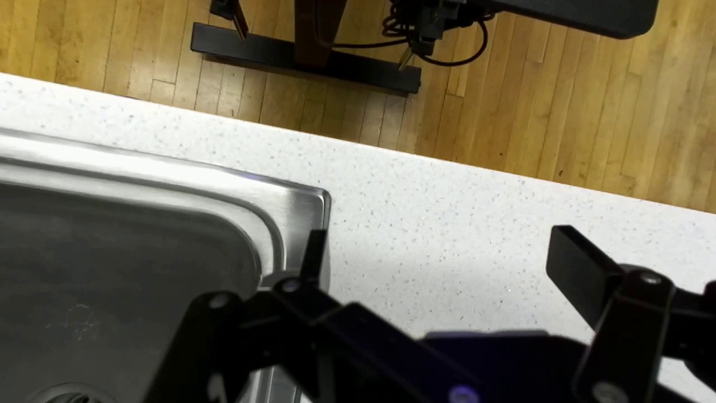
> From where the camera is, is the spot at column 509, row 331 the more distant one compared to the spot at column 496, row 66?
A) Yes
B) No
B
> From where the camera is, is the spot at column 576, row 281 the more distant one compared to the spot at column 187, row 54?
A) No
B) Yes
A
> From where the camera is, is the spot at column 442, row 254 the more distant one compared to the spot at column 601, row 256?
A) Yes
B) No
A
